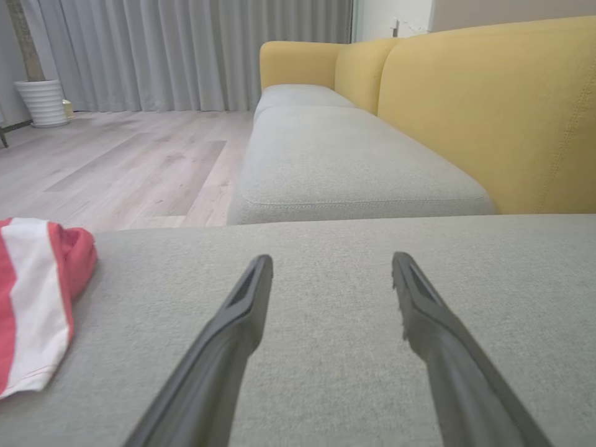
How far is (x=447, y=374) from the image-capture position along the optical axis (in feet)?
0.202

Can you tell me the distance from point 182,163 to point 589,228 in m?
1.883

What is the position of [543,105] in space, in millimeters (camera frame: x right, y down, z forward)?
(469, -228, 531)

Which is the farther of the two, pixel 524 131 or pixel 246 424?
pixel 524 131

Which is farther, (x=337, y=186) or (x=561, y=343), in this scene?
(x=337, y=186)

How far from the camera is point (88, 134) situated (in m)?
2.534

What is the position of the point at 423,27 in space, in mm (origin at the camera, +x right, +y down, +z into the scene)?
(696, -1099, 1643)

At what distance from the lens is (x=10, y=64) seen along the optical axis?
259.9 cm

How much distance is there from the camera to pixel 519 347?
20.9cm

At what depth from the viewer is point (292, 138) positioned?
86.8 cm

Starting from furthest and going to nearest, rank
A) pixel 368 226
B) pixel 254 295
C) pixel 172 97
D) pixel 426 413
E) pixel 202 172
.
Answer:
pixel 172 97
pixel 202 172
pixel 368 226
pixel 426 413
pixel 254 295

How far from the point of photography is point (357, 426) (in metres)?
0.173

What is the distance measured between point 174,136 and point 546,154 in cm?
246.5

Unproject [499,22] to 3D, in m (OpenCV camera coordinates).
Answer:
(0.744, -0.752, 1.051)

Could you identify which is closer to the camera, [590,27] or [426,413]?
[426,413]

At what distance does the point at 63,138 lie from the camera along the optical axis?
2.405 meters

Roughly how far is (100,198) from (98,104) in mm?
2718

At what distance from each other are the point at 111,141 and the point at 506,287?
266.1 centimetres

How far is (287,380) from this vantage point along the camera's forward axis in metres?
0.202

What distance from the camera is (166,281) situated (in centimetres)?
30.7

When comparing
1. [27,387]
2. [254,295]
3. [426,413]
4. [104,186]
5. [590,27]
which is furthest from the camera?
[104,186]

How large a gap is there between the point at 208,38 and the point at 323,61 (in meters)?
1.437

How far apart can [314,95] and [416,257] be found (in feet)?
5.846
